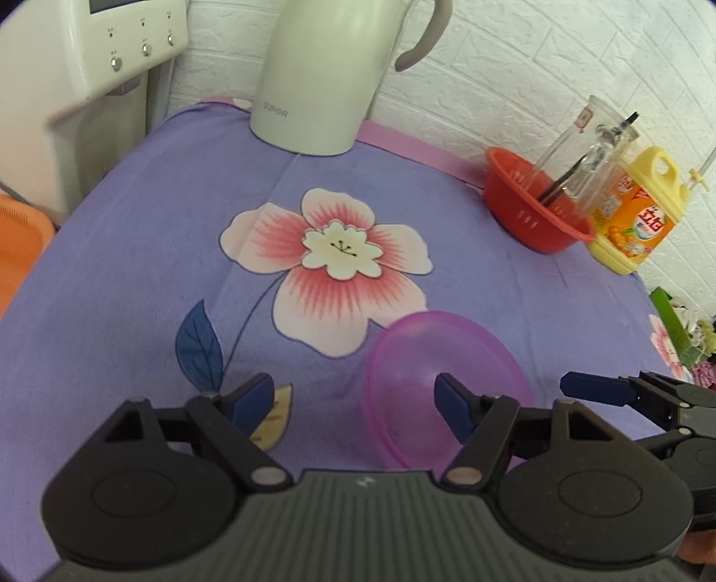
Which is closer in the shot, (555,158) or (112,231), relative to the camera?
(112,231)

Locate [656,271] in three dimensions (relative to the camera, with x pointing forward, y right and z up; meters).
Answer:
(0.642, 0.764, 0.071)

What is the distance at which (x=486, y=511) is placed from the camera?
1.91 inches

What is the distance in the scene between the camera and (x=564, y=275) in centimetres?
38.3

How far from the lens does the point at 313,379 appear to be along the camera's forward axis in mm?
179

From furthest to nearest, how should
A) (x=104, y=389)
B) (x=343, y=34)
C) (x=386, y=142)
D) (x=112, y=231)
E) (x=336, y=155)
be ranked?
(x=386, y=142)
(x=336, y=155)
(x=343, y=34)
(x=112, y=231)
(x=104, y=389)

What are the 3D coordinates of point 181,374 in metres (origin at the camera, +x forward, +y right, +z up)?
(0.151, -0.097, -0.040)

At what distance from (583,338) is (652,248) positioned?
1.100ft

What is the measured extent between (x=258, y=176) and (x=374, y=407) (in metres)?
0.232

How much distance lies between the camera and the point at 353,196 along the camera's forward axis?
306mm

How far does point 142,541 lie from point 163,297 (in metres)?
0.167

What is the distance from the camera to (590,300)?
37.3 cm

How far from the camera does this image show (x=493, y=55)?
34.4 cm

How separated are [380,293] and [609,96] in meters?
0.506

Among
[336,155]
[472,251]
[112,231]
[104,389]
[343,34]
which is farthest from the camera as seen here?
[336,155]

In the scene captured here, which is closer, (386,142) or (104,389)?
(104,389)

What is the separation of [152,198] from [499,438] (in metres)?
0.271

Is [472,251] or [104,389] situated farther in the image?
[472,251]

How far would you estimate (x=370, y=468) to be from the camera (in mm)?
158

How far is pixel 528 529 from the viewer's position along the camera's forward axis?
1.63 inches

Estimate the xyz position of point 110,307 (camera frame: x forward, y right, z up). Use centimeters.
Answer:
(15.3, -15.2, -0.6)

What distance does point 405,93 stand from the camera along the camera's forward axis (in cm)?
40.0

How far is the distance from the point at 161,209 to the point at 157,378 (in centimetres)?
13.5
